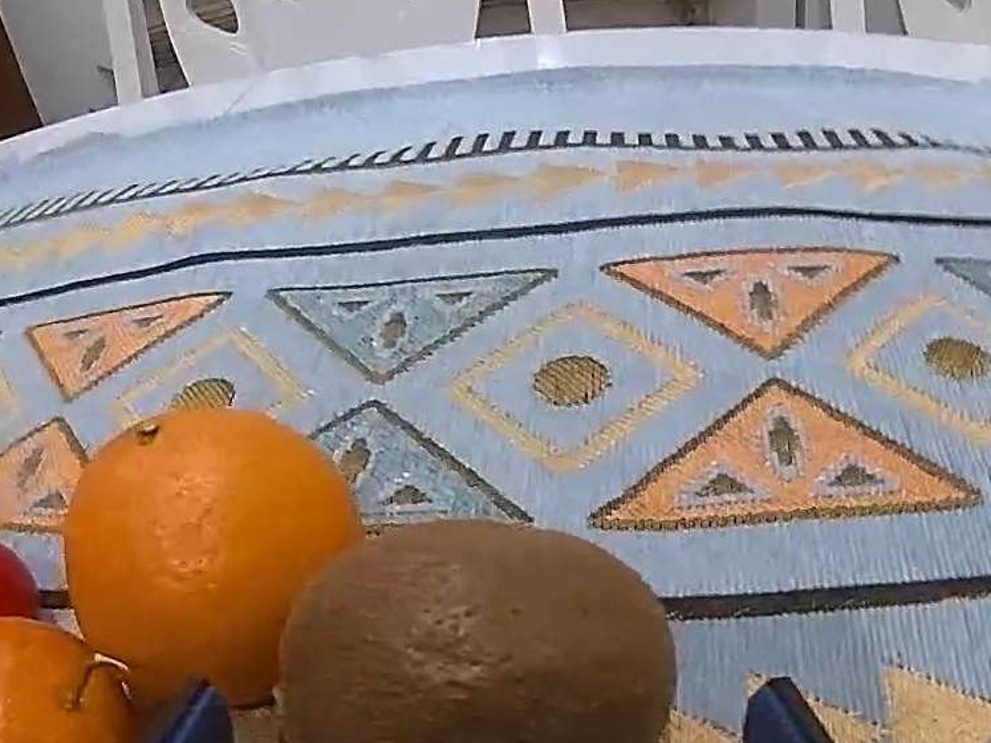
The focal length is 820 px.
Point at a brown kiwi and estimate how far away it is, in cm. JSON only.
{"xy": [475, 677], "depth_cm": 10.1}
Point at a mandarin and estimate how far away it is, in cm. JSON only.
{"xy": [17, 723], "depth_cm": 11.6}
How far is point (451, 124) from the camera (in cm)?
32.8
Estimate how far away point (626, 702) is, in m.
0.108
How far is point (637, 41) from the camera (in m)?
0.405
